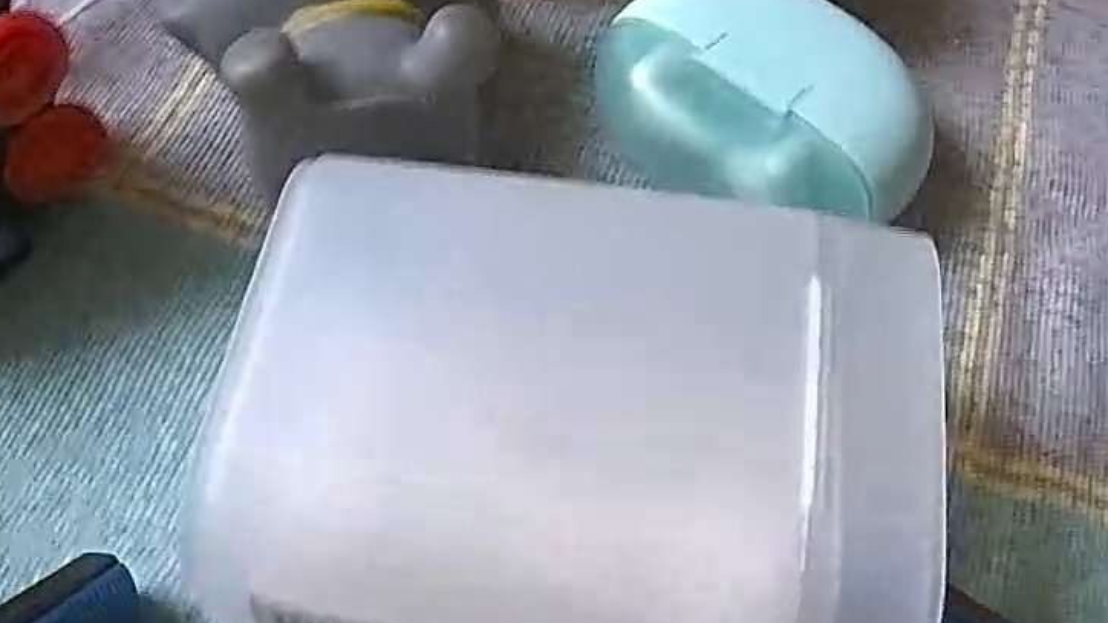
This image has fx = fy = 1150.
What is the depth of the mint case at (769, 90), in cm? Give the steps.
True size ~ 5.7 cm
Edge pixels: (593, 63), (927, 115)
Size in the image = sqrt((927 - 593)**2 + (115 - 63)**2) = 338 px
Depth = focal length * true size / size in the image = 1150 * 5.7 / 338 = 19.4 cm
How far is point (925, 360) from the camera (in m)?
0.128
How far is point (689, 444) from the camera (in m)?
0.124
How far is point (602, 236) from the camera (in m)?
0.137
